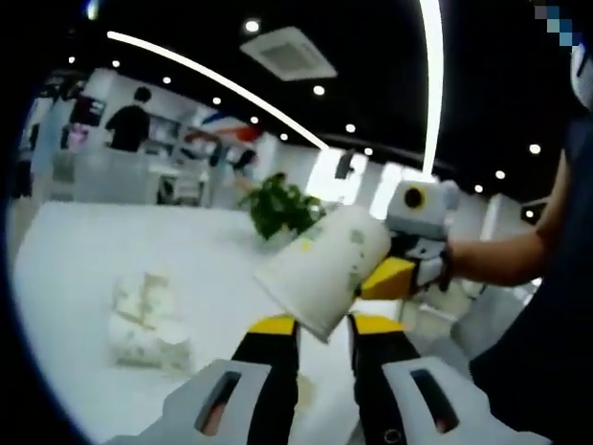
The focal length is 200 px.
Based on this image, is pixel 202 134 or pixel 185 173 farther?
pixel 202 134

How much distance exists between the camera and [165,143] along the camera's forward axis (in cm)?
382.7

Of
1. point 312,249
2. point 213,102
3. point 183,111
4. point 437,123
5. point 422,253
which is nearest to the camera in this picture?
point 312,249

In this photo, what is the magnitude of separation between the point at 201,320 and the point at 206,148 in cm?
536.6

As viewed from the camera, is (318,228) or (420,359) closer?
(420,359)

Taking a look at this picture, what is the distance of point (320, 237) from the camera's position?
0.117 metres

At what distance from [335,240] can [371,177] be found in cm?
584.9

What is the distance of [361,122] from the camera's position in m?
3.855

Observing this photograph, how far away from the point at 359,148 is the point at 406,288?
5874 mm

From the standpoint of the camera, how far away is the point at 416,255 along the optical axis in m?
0.149

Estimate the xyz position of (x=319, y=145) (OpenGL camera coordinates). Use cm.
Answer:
(65.6, 226.2, -570.7)

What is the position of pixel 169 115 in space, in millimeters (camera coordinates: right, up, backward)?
(-3072, 2499, -3637)

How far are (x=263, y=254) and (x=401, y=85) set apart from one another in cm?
275.8

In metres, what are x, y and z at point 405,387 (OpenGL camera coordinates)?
(0.033, -0.053, -0.042)

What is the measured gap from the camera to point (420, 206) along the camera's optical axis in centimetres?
19.1

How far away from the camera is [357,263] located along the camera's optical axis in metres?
0.111

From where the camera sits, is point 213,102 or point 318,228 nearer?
point 318,228

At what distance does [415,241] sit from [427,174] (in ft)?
18.690

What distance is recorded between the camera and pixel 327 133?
16.815ft

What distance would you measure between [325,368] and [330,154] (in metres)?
5.881

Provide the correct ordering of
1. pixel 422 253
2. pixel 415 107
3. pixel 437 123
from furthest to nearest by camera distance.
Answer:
pixel 415 107 > pixel 437 123 > pixel 422 253

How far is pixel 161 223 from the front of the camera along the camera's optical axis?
75.3 centimetres

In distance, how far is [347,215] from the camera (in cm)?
12.5
